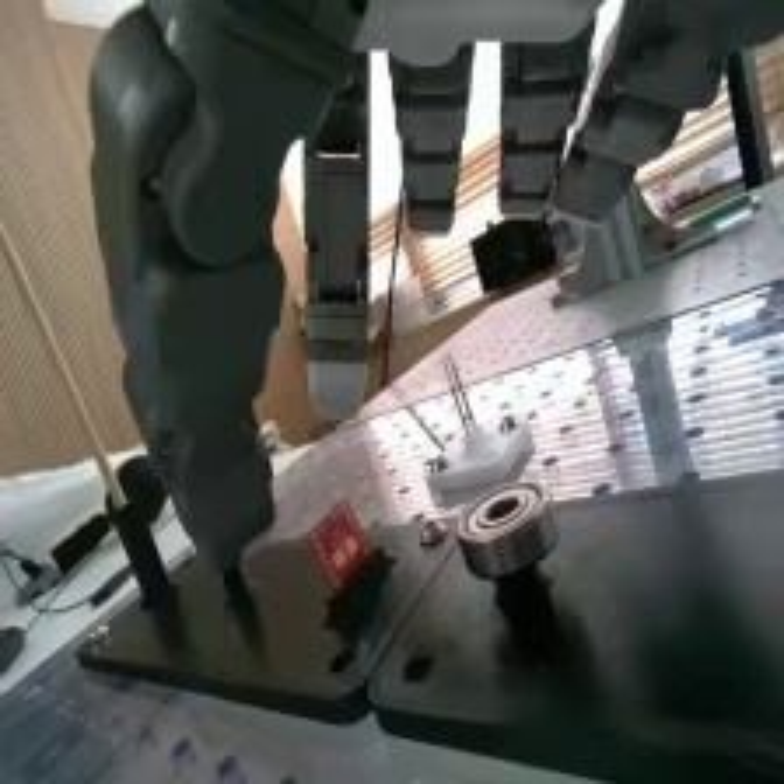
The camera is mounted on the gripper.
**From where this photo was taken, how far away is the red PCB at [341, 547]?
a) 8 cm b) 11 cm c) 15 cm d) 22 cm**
c

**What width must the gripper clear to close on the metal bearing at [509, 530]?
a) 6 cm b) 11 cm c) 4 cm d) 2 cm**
d

